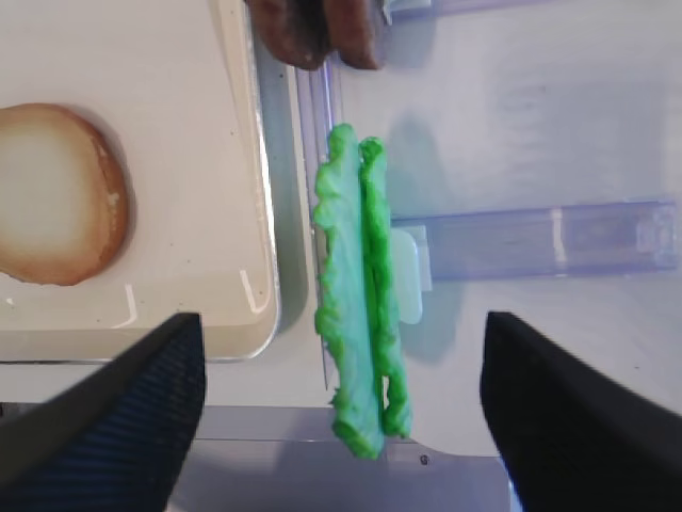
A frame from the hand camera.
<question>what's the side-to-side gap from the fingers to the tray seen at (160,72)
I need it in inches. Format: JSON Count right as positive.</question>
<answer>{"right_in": -3.7}</answer>
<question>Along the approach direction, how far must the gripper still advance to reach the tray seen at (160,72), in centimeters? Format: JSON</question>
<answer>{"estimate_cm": 17.8}</answer>
